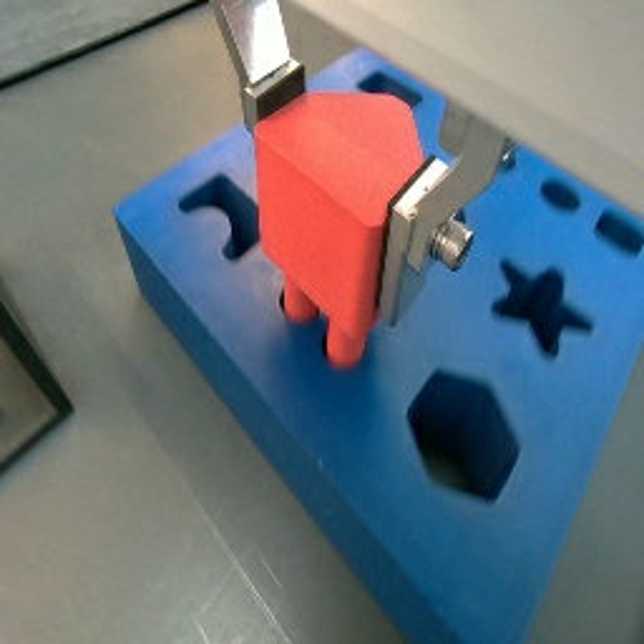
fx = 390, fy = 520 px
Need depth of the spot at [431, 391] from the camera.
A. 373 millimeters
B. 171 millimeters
B.
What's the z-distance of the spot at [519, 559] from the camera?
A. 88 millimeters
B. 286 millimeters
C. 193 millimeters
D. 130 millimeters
D.
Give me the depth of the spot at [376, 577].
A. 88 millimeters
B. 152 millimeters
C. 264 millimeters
B.
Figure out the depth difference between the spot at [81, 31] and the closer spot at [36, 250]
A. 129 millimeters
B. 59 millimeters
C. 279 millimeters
A.
